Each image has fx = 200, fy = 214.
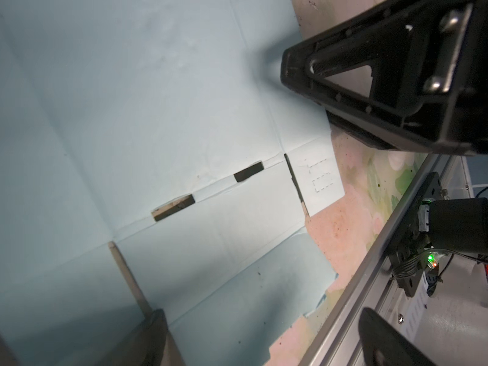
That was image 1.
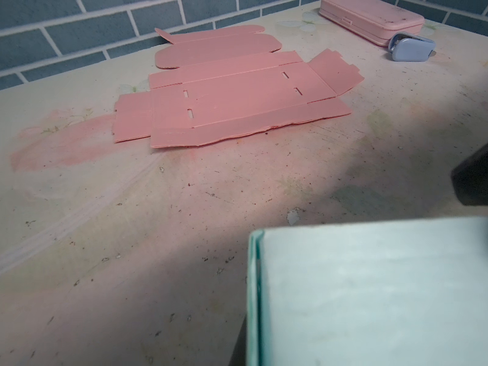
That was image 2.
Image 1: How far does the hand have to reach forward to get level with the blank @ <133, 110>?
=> Something like 4.1 cm.
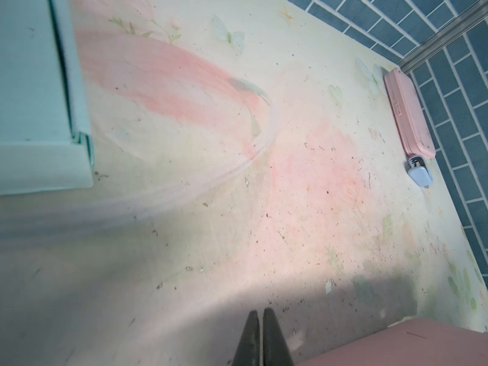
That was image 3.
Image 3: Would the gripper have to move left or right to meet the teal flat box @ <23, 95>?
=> Left!
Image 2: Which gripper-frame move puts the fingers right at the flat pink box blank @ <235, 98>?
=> It's 3.0 cm left, 7.8 cm up and 23.8 cm forward.
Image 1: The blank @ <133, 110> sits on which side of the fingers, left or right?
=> For the blank @ <133, 110>, it's left.
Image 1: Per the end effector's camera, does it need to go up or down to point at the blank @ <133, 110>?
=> In the picture, up.
